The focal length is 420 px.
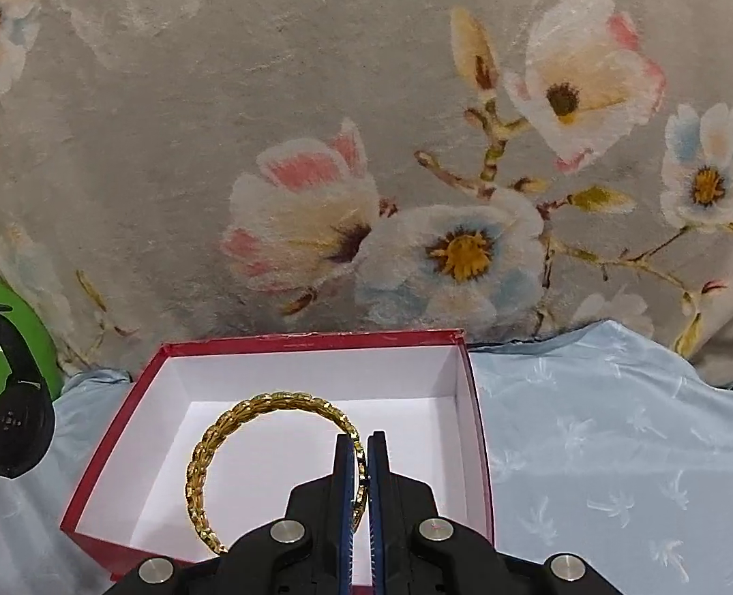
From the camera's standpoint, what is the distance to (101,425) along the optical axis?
453 mm

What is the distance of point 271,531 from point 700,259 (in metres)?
0.543

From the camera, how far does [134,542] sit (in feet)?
1.010

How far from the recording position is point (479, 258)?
44.2 cm

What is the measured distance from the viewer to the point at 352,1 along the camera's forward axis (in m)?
0.298

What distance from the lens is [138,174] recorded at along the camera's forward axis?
1.299ft

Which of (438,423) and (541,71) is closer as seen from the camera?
(541,71)

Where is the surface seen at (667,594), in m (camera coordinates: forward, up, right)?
(0.212, -0.232, 0.250)

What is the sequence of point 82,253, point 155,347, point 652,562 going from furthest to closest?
point 155,347 > point 82,253 > point 652,562

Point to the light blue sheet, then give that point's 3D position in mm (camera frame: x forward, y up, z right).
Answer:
[633, 466], at (339, -162, 271)

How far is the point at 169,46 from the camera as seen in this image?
12.42 inches

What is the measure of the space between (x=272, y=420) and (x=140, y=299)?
0.241 metres

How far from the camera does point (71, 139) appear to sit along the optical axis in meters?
0.367

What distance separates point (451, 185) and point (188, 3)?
31.0 cm

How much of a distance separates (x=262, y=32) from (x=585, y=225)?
37.2 centimetres

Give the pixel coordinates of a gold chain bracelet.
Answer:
[223,432]

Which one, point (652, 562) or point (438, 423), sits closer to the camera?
point (652, 562)

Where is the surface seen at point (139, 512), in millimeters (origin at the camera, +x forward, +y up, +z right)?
(335, -207, -227)

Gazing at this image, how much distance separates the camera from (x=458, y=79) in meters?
0.337
